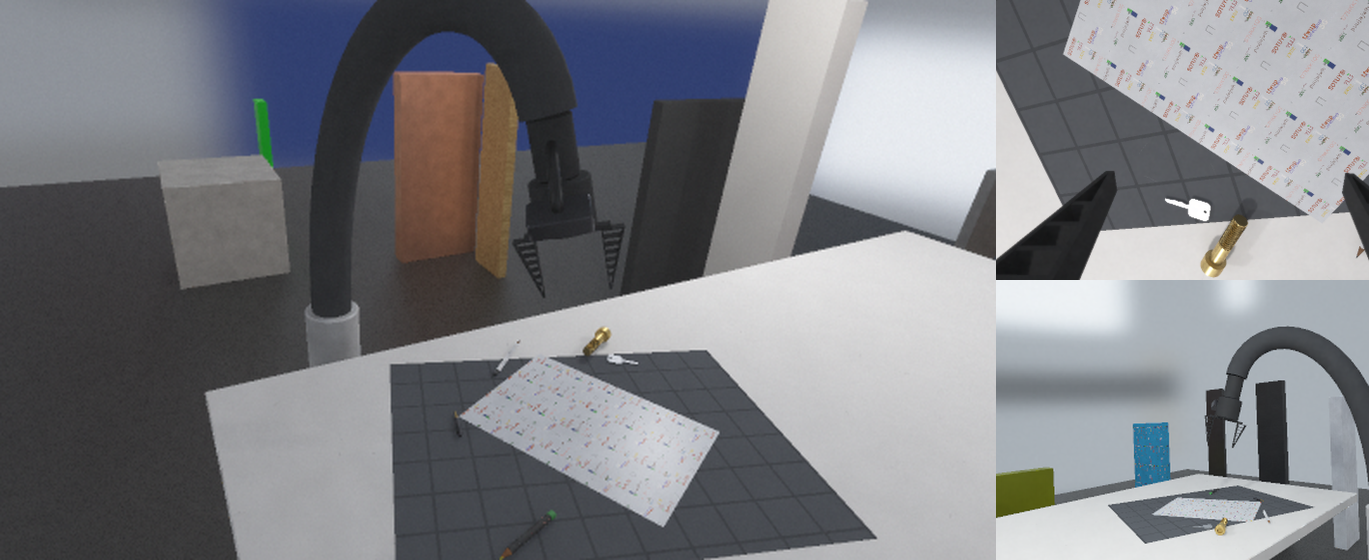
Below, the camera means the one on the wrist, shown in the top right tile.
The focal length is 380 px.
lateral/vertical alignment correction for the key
Needs 3.7 cm left and 17.3 cm down to point at the key.
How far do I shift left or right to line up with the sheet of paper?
Maybe 2.6 cm right.
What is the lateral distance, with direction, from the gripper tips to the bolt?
My estimate is 0.7 cm left.
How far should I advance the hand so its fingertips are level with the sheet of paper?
19.7 cm or so.
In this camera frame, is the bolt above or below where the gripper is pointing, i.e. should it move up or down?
Down from the camera's view.
